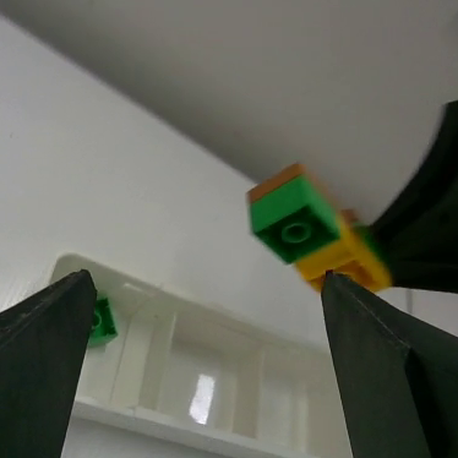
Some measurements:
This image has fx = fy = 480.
width (the green brick located at (294, 222)) (cm): 3.6
the green brick located at (294, 222) → the yellow lego located at (347, 256) length (cm): 4.0
